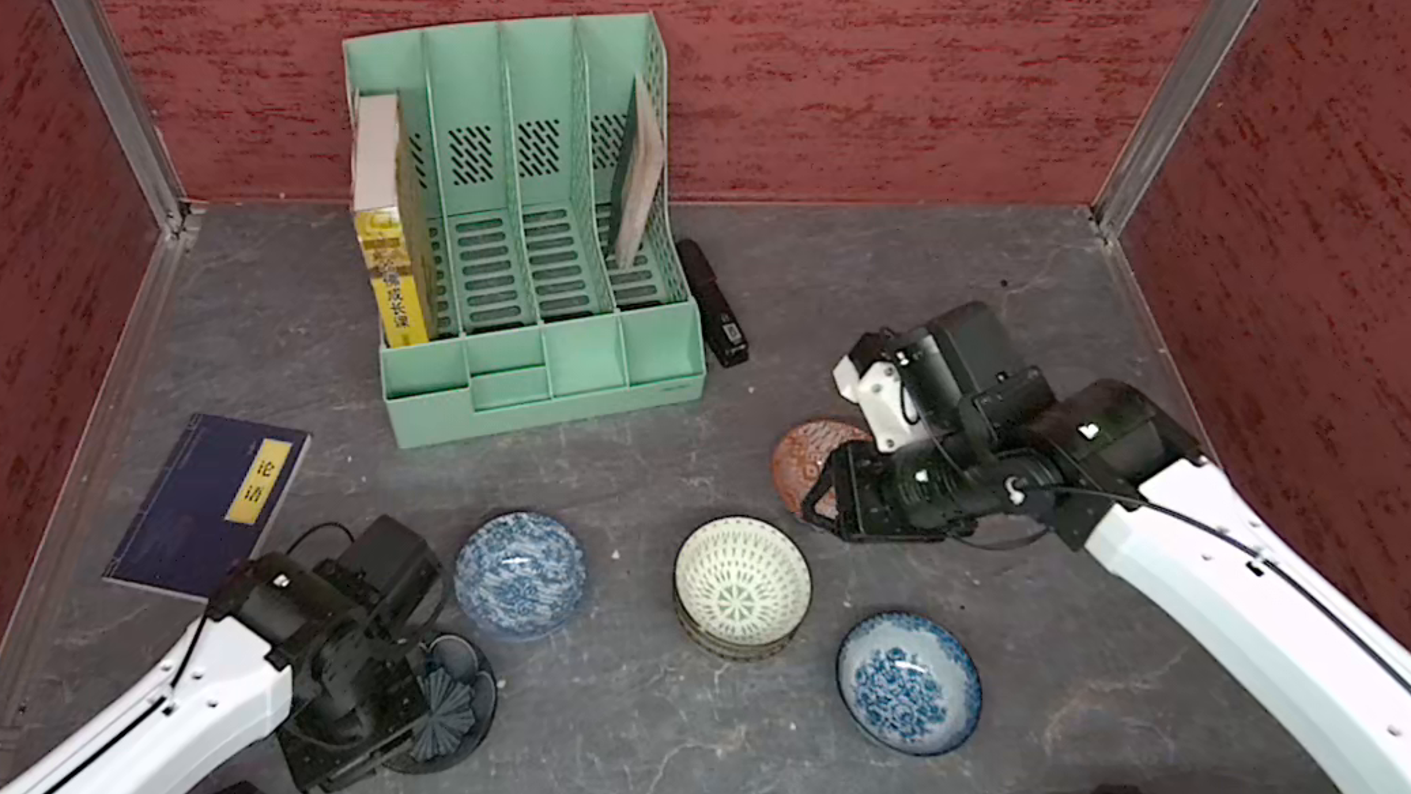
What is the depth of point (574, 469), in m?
1.001
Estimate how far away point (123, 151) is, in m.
1.159
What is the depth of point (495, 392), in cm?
100.8
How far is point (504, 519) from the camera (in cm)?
90.8
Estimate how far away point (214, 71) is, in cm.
111.7
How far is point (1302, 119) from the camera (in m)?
0.945
